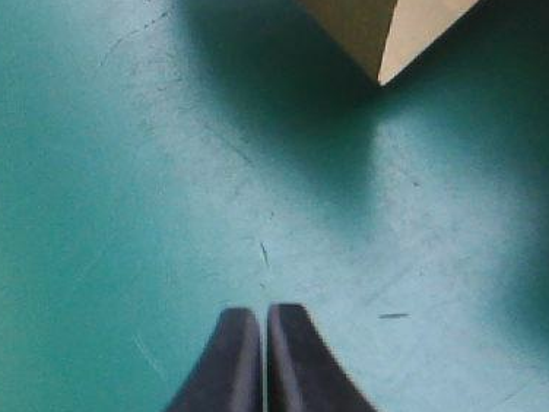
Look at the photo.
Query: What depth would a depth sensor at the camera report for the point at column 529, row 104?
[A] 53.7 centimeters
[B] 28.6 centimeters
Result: [B] 28.6 centimeters
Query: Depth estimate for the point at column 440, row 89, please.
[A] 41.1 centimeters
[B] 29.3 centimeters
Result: [B] 29.3 centimeters
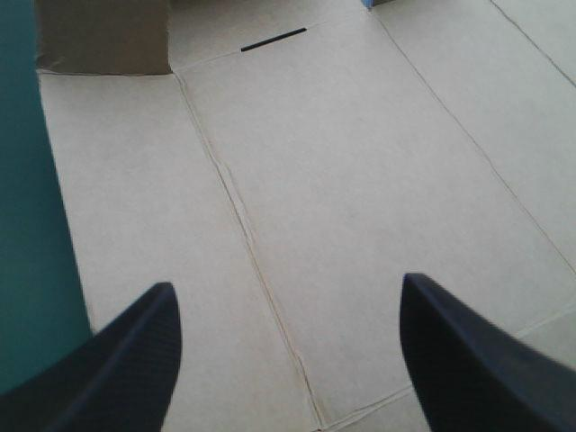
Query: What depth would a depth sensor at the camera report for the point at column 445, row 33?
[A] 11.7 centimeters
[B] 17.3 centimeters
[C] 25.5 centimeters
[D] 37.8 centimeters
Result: [D] 37.8 centimeters
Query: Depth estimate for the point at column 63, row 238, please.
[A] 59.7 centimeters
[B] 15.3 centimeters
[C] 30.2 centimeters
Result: [C] 30.2 centimeters
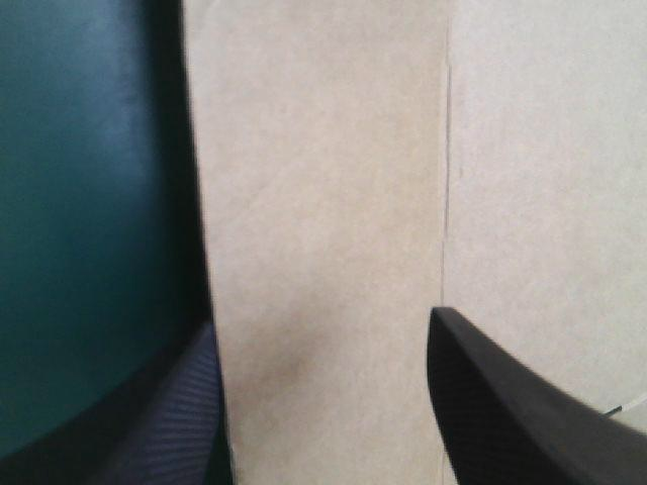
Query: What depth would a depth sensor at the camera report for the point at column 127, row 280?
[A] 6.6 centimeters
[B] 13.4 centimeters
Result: [B] 13.4 centimeters
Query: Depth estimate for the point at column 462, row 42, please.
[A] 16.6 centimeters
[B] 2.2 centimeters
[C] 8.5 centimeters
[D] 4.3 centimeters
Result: [A] 16.6 centimeters
